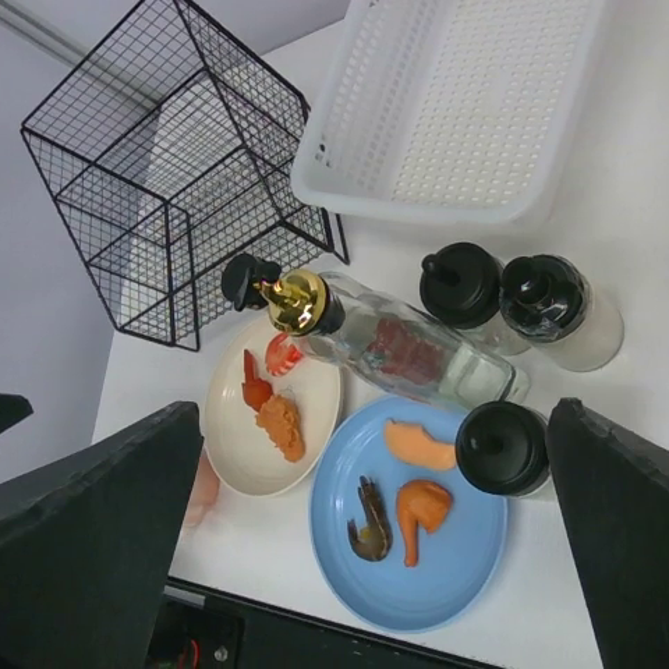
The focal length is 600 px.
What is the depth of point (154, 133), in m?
1.009
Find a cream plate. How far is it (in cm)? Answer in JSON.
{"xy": [252, 467], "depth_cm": 65.5}
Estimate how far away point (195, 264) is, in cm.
81.6
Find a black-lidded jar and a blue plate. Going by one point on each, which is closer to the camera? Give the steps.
Black-lidded jar: at (502, 459), depth ≈ 38.8 cm
Blue plate: at (409, 600), depth ≈ 51.4 cm
Compare the depths: 38.8 < 51.4
Answer: black-lidded jar
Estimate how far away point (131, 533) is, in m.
0.108
